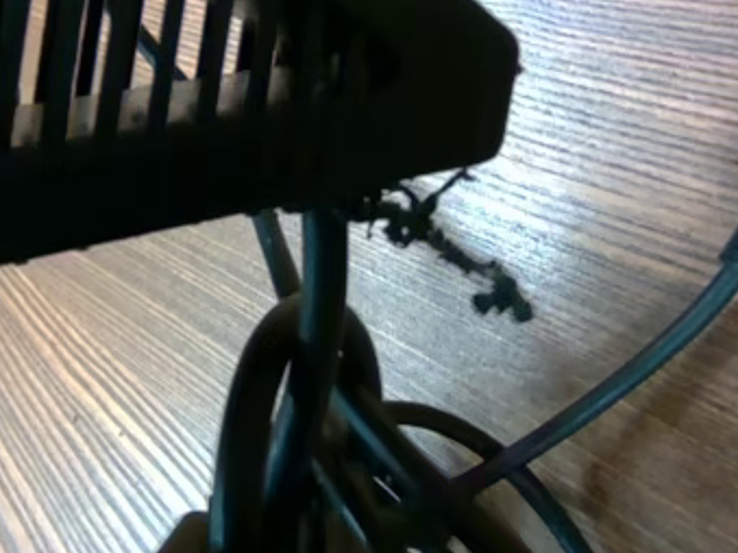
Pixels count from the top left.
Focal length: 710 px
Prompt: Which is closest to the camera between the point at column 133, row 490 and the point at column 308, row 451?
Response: the point at column 308, row 451

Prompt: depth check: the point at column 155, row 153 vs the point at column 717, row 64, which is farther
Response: the point at column 717, row 64

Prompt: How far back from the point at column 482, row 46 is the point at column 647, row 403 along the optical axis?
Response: about 0.094 m

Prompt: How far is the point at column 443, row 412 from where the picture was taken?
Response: about 0.199 m

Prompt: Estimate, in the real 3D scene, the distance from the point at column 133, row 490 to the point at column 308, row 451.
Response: about 0.221 m

